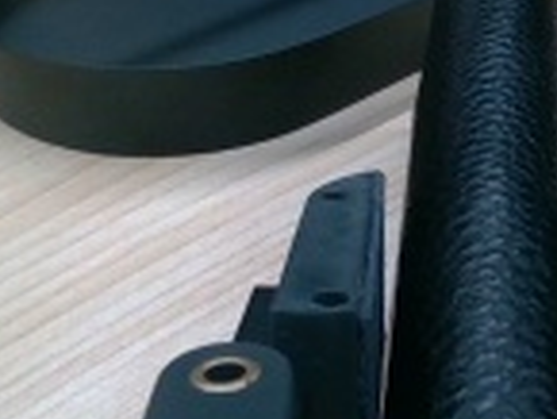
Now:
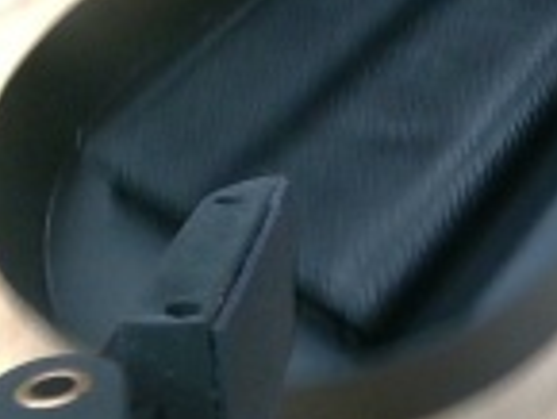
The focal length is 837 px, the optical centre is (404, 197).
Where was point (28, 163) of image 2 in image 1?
out of view
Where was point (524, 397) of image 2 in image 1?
[278, 150]
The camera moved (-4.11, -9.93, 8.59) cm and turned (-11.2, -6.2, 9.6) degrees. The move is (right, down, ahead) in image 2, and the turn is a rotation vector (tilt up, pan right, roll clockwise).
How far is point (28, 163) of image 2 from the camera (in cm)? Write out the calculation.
In image 1: out of view, so can't triangulate
Depth ≈ 20.6 cm
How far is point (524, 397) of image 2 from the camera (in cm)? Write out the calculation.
In image 1: (278, 150)
Lens distortion: small
Without the rotation = (278, 150) rotated by (11.2, 6.2, -9.6) degrees = (347, -1)
Parallax in y = -1 - 397 = -398 px
Pixels from centre = -1 - 197 = -198 px
Depth = (focal length * move down - pixels from centre * move ahead) / parallax = (837 * (-9.93) - (-198) * 8.59) / (-398) = (-8311.41 - (-1700.82)) / (-398) = -6610.59 / (-398) = 16.6 cm
